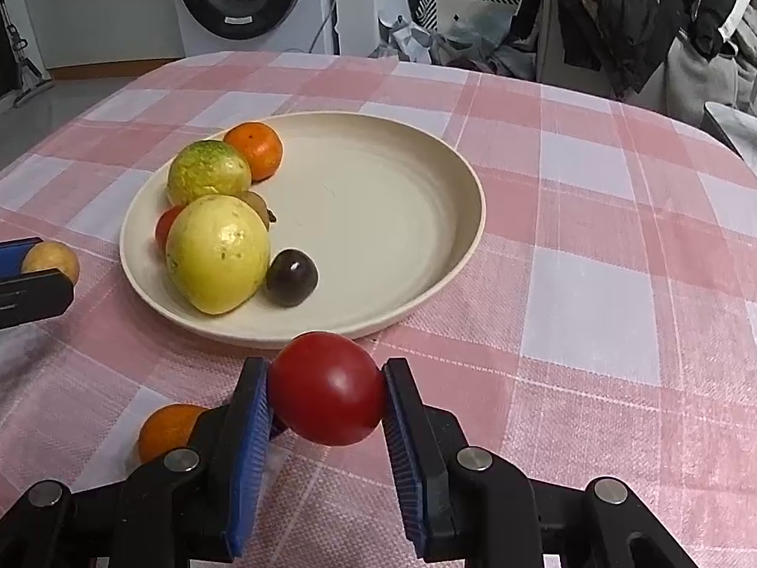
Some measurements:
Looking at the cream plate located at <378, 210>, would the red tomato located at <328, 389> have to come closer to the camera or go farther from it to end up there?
farther
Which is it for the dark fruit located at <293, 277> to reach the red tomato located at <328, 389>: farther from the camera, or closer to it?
closer
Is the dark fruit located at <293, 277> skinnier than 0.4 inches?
no
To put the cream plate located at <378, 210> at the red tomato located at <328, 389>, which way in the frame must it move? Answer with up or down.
down
